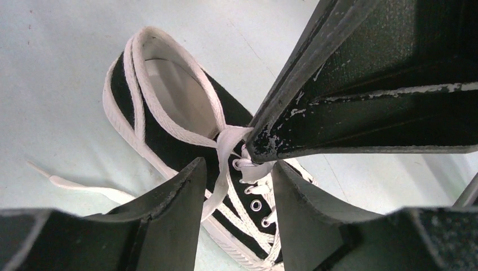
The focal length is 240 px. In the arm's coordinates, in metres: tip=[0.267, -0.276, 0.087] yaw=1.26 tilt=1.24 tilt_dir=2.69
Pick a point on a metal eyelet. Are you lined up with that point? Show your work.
Metal eyelet: pixel (256, 204)
Spot straight below the gripper: (236, 164)
Error right in the picture ≈ 0.028 m
Error up in the picture ≈ -0.021 m
Picture right, in the arm's axes = (cos(yaw), sin(yaw)) = (cos(1.26), sin(1.26)) = (0.306, 0.952)
Picture up, in the arm's axes = (-sin(yaw), cos(yaw)) = (-0.952, 0.306)
Move = error right × picture right + error up × picture up = 0.028 × (0.306, 0.952) + (-0.021) × (-0.952, 0.306) = (0.029, 0.020) m
Goal = tip + move = (0.267, -0.276) + (0.029, 0.020) = (0.296, -0.256) m
Length of the move = √(0.029² + 0.020²) = 0.035 m
Lined up (within 0.02 m)? 0.035 ≥ 0.02, so no
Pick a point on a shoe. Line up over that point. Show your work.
Shoe: pixel (150, 99)
Spot straight below the gripper: (236, 164)
Error right in the picture ≈ -0.055 m
Error up in the picture ≈ 0.037 m
Picture right, in the arm's axes = (cos(yaw), sin(yaw)) = (cos(1.26), sin(1.26)) = (0.306, 0.952)
Picture up, in the arm's axes = (-sin(yaw), cos(yaw)) = (-0.952, 0.306)
Move = error right × picture right + error up × picture up = -0.055 × (0.306, 0.952) + 0.037 × (-0.952, 0.306) = (-0.052, -0.041) m
Goal = tip + move = (0.267, -0.276) + (-0.052, -0.041) = (0.215, -0.317) m
Length of the move = √((-0.052)² + (-0.041)²) = 0.066 m
Lined up before the move (within 0.02 m)? 0.066 ≥ 0.02, so no
